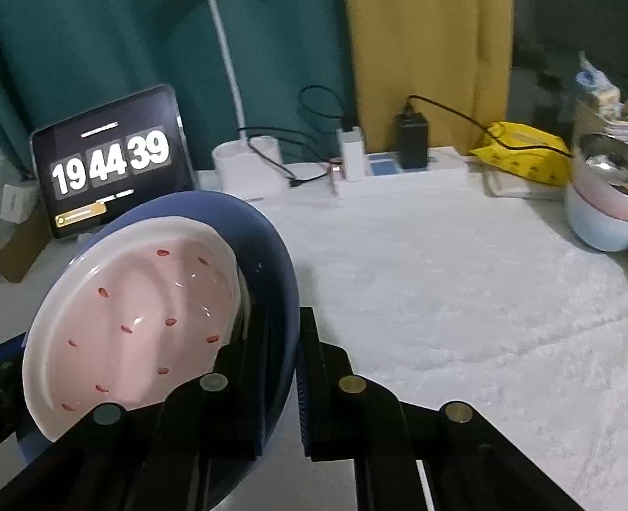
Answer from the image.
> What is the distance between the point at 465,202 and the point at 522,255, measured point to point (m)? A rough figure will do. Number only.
0.11
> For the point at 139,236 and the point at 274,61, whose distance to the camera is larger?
point at 274,61
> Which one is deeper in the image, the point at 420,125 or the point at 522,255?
point at 420,125
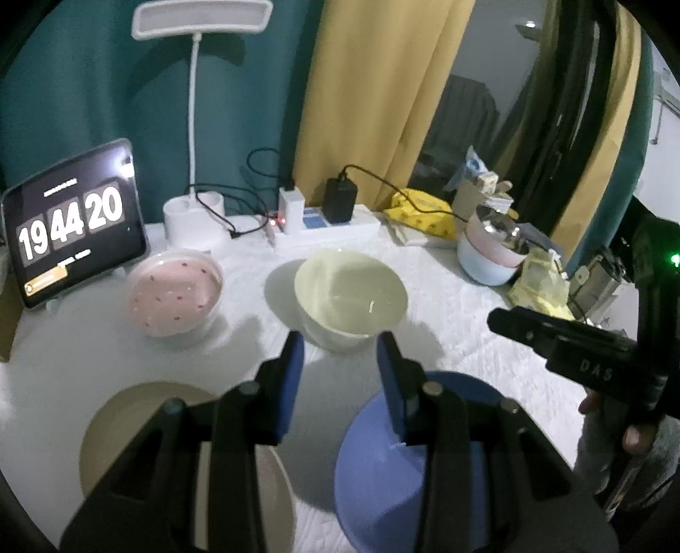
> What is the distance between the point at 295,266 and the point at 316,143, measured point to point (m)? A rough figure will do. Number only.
0.19
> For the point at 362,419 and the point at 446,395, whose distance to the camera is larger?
point at 362,419
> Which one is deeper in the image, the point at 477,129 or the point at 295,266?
point at 477,129
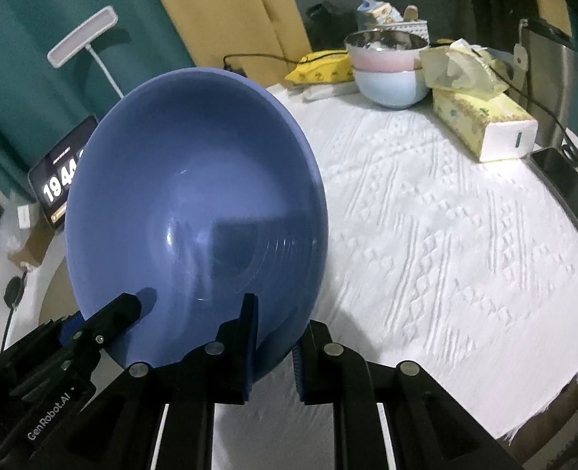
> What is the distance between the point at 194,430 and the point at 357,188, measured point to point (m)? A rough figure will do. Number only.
0.23
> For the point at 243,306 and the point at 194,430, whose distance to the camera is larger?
point at 243,306
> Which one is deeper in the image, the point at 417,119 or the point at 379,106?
point at 379,106
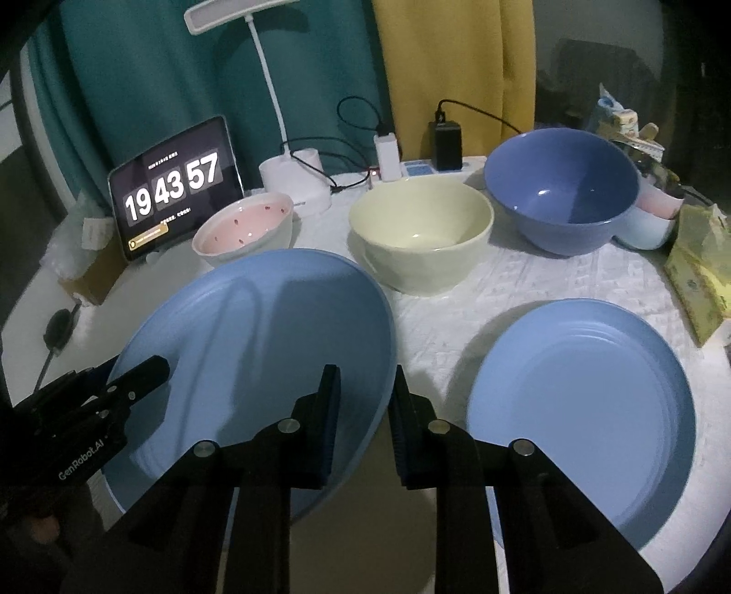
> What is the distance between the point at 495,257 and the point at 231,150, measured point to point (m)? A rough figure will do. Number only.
0.40
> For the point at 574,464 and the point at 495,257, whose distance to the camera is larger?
point at 495,257
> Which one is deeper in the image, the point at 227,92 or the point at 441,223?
point at 227,92
